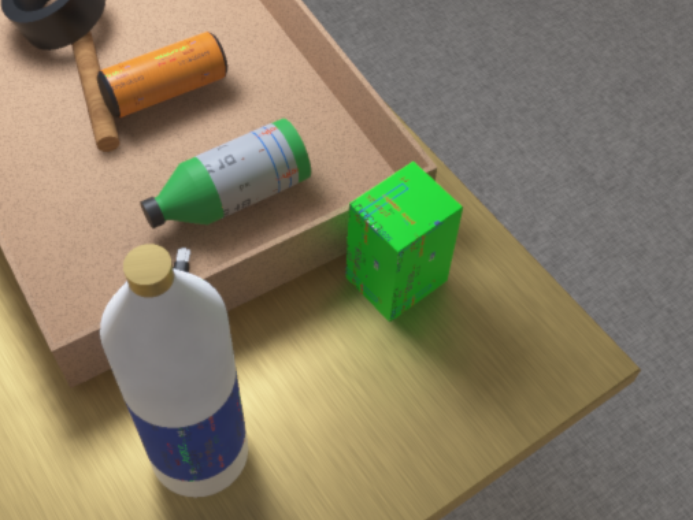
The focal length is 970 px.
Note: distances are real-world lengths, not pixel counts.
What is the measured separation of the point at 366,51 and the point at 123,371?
185.6cm

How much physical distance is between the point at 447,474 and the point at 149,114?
51.1cm

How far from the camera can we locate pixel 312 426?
2.876 ft

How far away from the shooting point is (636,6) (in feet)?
8.20

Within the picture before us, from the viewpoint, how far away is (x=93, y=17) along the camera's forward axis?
1082 mm

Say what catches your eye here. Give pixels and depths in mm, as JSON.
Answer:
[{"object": "bottle", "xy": [232, 177], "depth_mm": 946}, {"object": "box", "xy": [401, 240], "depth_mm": 836}, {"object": "can", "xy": [162, 74], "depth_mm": 1017}]

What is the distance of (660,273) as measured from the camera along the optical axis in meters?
2.06

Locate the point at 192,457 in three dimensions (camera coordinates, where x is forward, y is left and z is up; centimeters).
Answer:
(76.0, 12.2, -15.6)

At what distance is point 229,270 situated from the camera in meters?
0.88

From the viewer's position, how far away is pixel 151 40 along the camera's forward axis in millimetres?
1127

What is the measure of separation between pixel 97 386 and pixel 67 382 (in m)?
0.03

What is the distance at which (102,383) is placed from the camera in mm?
894

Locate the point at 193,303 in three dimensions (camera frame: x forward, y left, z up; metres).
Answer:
(0.634, 0.101, -0.028)

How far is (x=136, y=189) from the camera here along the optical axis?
101.1 cm

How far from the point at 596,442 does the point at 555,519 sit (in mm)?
177
